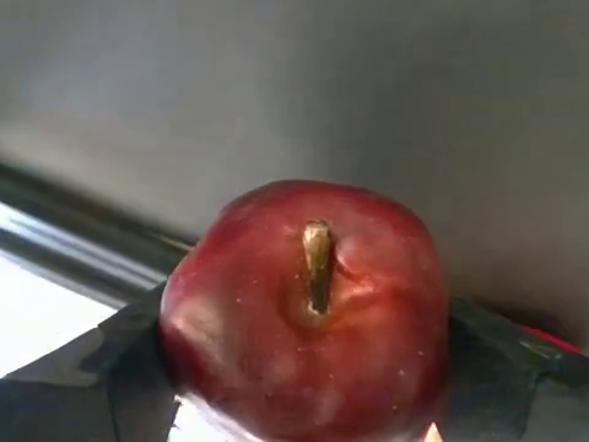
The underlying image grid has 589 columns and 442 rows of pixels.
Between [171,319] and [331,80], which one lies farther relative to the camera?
[331,80]

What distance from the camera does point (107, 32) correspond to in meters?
0.132

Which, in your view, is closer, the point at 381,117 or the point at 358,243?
the point at 358,243

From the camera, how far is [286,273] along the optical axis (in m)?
0.068

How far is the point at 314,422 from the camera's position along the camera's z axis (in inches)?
2.51

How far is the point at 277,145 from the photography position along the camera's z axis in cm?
15.1

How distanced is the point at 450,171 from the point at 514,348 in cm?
8.4

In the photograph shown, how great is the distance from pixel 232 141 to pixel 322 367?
109mm

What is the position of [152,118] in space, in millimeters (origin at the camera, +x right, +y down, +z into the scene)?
(-57, -41, 155)

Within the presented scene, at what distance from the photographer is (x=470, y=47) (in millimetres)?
113

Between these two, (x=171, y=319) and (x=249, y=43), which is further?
(x=249, y=43)

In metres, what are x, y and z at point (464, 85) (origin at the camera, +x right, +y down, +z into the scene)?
(0.049, -0.040, 0.121)

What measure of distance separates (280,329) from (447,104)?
9.4 centimetres

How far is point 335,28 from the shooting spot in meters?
0.116

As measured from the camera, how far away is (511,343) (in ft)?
0.235

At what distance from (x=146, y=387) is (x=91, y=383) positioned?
0.066 ft

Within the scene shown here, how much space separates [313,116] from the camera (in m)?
0.139
